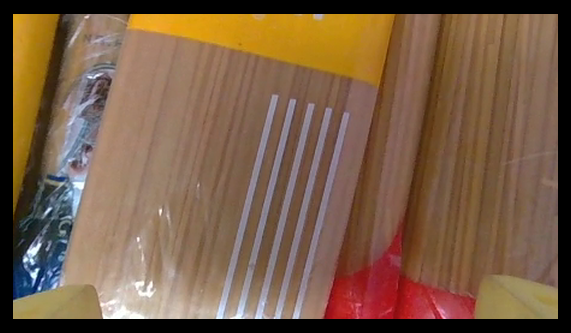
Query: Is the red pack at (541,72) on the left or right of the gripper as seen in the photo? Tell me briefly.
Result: Right.
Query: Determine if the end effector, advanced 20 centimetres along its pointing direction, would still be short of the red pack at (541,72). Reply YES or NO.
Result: NO
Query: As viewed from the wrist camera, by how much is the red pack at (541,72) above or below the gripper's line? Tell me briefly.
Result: Should be 2.1 centimetres up.
